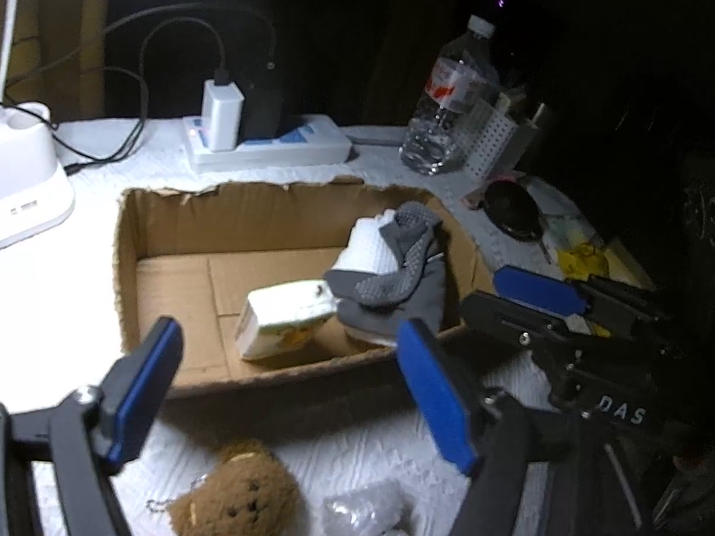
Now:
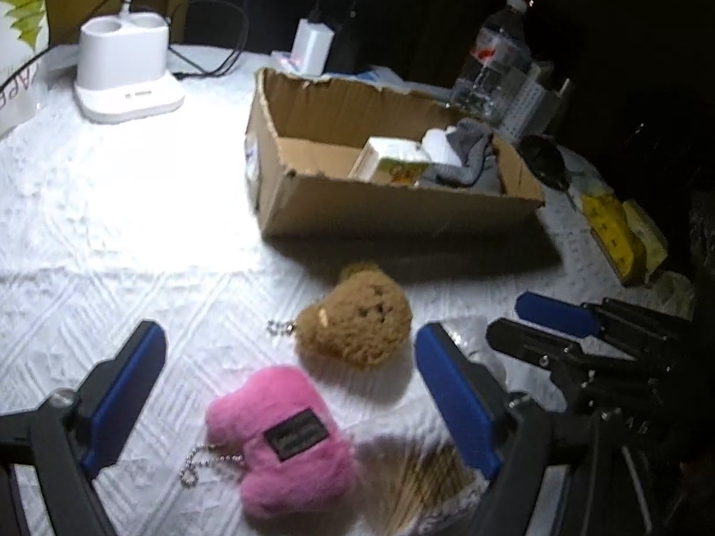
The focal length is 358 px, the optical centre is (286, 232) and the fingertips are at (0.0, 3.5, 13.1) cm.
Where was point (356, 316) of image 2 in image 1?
[224, 517]
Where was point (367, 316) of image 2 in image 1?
[236, 517]
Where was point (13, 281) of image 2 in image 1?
out of view
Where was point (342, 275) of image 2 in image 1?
[222, 454]
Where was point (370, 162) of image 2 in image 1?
[249, 326]
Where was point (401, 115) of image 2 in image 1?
[320, 209]
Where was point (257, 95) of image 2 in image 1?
[117, 234]
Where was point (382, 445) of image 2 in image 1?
out of view
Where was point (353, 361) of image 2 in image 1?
out of view
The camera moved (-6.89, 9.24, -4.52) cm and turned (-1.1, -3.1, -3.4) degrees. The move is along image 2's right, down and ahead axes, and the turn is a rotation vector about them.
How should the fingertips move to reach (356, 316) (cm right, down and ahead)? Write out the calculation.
Same point in image 1: (224, 517)
Lens distortion: too large to triangulate
Depth by eye ≈ 18.4 cm
Right of the camera ≈ 3.7 cm
Down from the camera ≈ 4.5 cm
From the fingertips = (right, down, depth) - fingertips = (3.7, 4.5, 18.4) - (0.0, 3.5, 13.1) = (3.7, 1.0, 5.3) cm
Is that point where the fingertips would close? no
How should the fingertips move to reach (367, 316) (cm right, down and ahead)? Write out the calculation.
Same point in image 1: (236, 517)
Lens distortion: too large to triangulate
Depth by eye ≈ 18.4 cm
Right of the camera ≈ 4.3 cm
Down from the camera ≈ 4.5 cm
From the fingertips = (right, down, depth) - fingertips = (4.3, 4.5, 18.4) - (0.0, 3.5, 13.1) = (4.3, 1.0, 5.3) cm
Is that point where the fingertips would close? no
